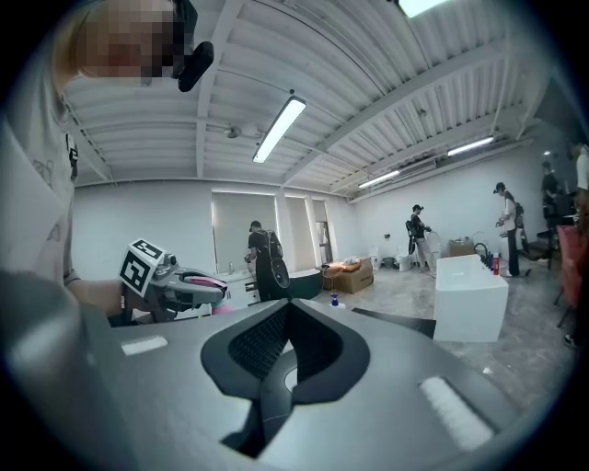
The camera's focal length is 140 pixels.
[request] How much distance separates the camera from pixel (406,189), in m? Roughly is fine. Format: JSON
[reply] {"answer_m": 3.47}
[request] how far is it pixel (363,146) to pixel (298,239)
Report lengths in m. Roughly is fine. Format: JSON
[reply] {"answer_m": 2.70}
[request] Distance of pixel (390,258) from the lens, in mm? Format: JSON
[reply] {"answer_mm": 3957}
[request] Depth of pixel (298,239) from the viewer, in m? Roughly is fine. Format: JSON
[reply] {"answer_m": 3.79}
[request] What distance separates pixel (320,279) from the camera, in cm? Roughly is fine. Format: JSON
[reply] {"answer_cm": 287}
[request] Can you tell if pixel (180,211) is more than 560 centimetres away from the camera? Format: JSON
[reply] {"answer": false}
